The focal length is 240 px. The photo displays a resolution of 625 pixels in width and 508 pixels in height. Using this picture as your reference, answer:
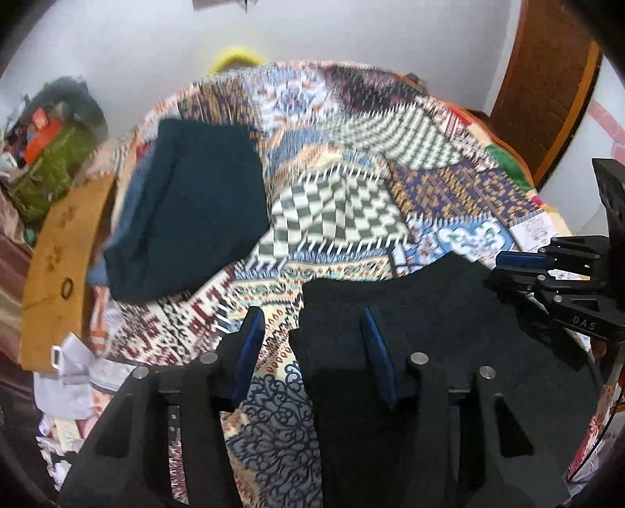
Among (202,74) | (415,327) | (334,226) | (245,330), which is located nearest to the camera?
(245,330)

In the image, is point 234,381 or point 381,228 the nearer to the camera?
point 234,381

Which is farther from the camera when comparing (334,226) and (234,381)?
(334,226)

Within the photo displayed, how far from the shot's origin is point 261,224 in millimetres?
269

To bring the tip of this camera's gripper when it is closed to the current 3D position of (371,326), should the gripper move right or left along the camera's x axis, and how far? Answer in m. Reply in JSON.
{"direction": "right", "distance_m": 0.025}

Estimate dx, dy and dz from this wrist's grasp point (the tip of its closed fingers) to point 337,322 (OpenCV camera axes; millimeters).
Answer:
(14, 7, 8)

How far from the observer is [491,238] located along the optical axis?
10.64 inches

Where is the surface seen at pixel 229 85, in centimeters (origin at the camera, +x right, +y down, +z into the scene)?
(-21.4, -42.3, 47.6)

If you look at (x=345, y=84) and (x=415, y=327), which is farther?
(x=345, y=84)

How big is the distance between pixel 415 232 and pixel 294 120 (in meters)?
0.366

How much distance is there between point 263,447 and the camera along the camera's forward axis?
11.5 cm

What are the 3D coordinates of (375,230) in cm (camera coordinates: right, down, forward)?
(6.5, -2.3, 24.8)

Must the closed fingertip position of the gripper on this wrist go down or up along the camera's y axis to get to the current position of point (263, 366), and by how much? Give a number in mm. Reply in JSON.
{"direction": "down", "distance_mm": 45}

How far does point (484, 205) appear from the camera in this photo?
12.00 inches

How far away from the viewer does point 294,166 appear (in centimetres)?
29.5

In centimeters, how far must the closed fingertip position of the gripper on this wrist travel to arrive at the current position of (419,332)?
7.4

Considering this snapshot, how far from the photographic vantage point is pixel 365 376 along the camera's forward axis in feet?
0.392

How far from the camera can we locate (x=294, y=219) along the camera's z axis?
252mm

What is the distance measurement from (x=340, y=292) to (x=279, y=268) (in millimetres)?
75

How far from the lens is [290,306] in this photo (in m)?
0.184

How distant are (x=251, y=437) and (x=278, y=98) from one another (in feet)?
1.993

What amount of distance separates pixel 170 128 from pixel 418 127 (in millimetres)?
481

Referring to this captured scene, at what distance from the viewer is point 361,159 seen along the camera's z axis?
0.301 meters

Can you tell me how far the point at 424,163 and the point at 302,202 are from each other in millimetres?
257

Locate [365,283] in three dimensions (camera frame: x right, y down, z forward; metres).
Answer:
(0.037, 0.022, 0.171)

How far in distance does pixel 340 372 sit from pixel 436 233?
22.4cm

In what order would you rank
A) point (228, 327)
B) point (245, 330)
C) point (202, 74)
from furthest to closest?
point (202, 74) > point (228, 327) > point (245, 330)
